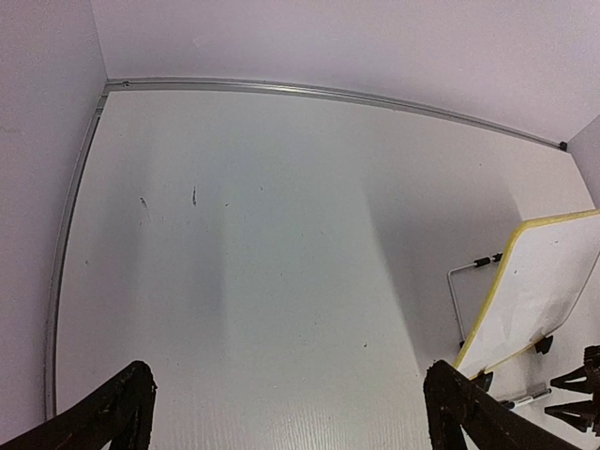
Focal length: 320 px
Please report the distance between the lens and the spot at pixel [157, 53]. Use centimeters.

42.8 cm.

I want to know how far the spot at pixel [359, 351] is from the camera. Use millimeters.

330 mm.

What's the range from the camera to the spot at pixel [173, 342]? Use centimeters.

29.6 cm.

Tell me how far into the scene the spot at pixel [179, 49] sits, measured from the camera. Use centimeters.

43.0 cm.

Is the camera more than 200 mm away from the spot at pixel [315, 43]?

Yep.

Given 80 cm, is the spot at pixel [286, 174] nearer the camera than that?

Yep.

